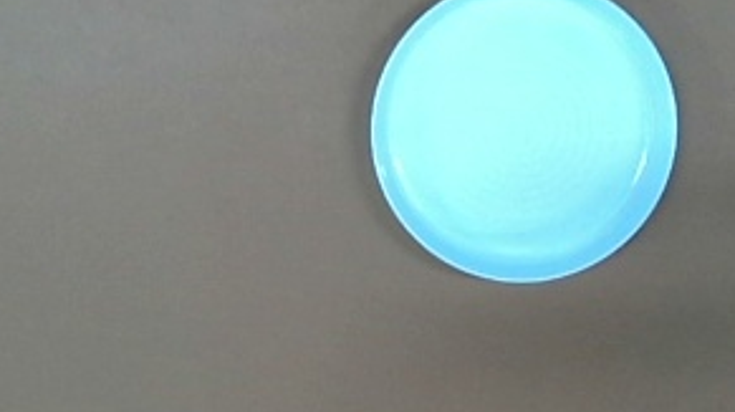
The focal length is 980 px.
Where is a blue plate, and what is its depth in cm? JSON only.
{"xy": [524, 117], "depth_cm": 60.7}
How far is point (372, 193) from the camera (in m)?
0.616
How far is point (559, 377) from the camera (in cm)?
63.4
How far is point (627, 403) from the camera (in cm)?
63.7
